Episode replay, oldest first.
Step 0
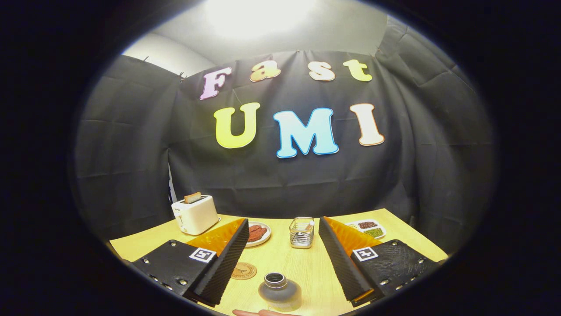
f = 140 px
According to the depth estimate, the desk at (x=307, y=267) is 27 cm from the camera.
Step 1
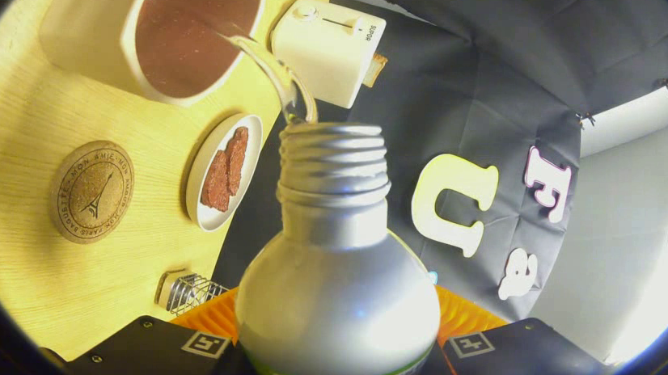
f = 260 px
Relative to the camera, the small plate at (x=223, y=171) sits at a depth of 36 cm.
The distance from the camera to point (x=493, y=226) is 81 cm.
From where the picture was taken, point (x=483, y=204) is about 79 cm away.
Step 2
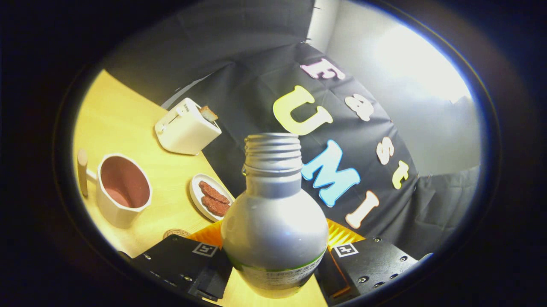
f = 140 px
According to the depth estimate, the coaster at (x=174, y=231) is 17 cm from the camera.
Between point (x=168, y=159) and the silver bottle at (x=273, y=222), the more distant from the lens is point (x=168, y=159).
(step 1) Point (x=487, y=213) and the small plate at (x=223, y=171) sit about 82 cm from each other.
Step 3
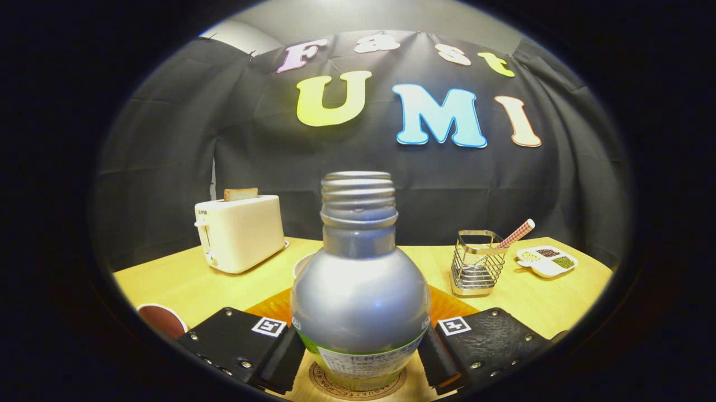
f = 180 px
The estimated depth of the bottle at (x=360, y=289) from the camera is 7 cm.
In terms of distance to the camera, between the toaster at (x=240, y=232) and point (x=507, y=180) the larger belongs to point (x=507, y=180).
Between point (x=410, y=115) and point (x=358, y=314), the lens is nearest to point (x=358, y=314).
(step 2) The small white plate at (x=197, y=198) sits 33 cm from the camera.
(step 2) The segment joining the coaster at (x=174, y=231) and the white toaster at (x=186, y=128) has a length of 31 cm.
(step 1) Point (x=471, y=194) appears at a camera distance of 78 cm.
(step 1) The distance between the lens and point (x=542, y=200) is 86 cm.
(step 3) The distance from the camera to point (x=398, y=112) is 56 cm.
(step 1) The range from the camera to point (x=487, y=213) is 80 cm.
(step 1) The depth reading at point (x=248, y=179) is 47 cm.
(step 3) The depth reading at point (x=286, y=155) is 64 cm.
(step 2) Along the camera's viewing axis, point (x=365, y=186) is 76 cm out.
